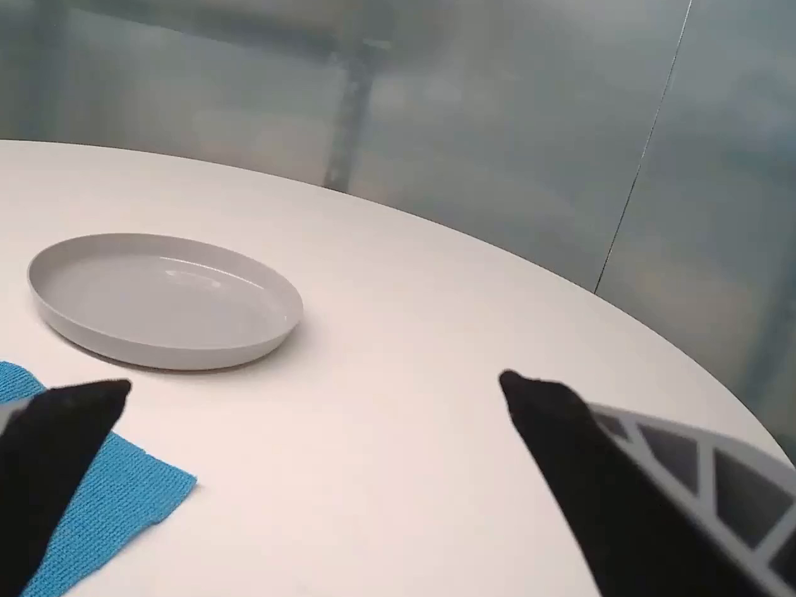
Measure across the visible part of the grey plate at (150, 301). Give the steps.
True span: about 17.8 cm
Edges: (31, 285), (299, 319)
Apparent span = sqrt((299 - 31)^2 + (319 - 285)^2) = 270 px
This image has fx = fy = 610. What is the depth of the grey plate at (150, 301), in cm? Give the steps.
Distance = focal length * true span / apparent span = 610 * 17.8 / 270 = 40.2 cm
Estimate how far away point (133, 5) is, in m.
1.046
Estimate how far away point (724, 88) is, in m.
0.833
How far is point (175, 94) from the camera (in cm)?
106.9
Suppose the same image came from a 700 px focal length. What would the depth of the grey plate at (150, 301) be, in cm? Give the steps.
Distance = focal length * true span / apparent span = 700 * 17.8 / 270 = 46.1 cm
